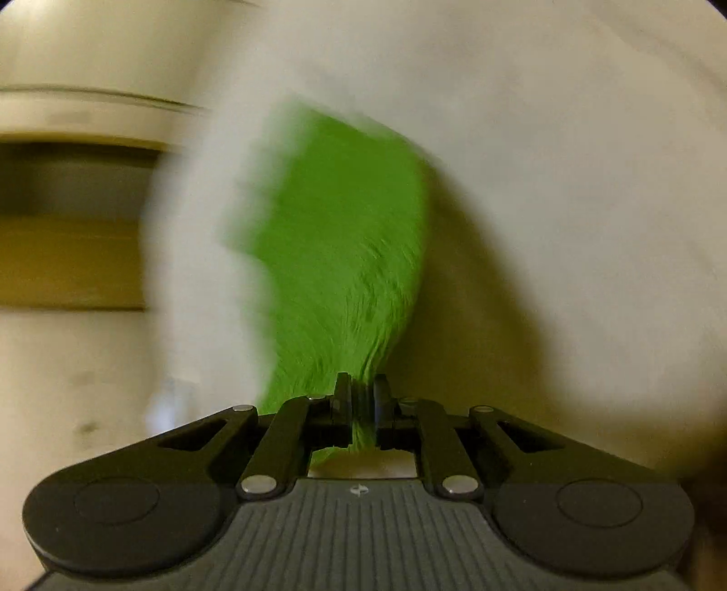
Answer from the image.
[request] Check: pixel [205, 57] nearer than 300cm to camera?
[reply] yes
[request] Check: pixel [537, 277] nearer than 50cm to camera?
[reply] yes
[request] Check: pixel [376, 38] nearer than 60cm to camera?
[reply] yes
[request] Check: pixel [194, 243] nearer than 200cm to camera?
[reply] yes
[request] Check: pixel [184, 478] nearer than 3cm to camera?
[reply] no
